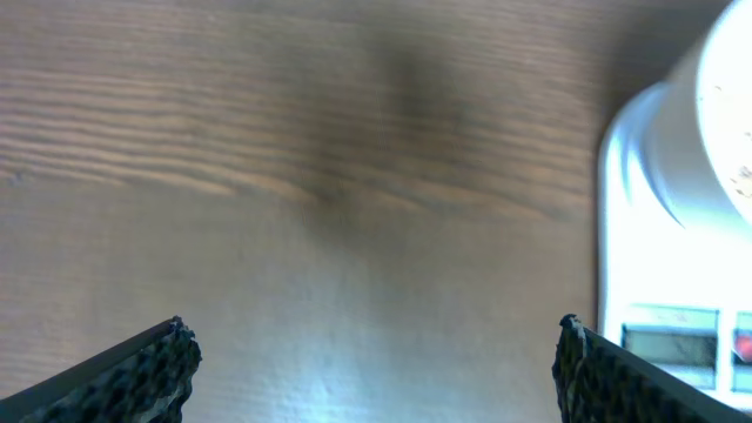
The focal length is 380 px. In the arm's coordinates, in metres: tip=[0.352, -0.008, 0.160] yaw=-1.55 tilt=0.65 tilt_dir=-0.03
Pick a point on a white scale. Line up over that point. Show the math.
White scale: pixel (675, 272)
Where the gripper would land: (366, 308)
Offset right in the picture ≈ 0.202 m
Offset up in the picture ≈ 0.026 m
Picture right, in the arm's axes = (cos(yaw), sin(yaw)) = (cos(-1.55), sin(-1.55)) = (0.021, -1.000)
Picture up, in the arm's axes = (-sin(yaw), cos(yaw)) = (1.000, 0.021)
Move = offset right × picture right + offset up × picture up = 0.202 × (0.021, -1.000) + 0.026 × (1.000, 0.021) = (0.030, -0.201) m
Target = tip + move = (0.352, -0.008) + (0.030, -0.201) = (0.382, -0.209) m
Length of the move = √(0.030² + (-0.201)²) = 0.203 m
Lined up already (within 0.02 m)? 0.203 ≥ 0.02, so no
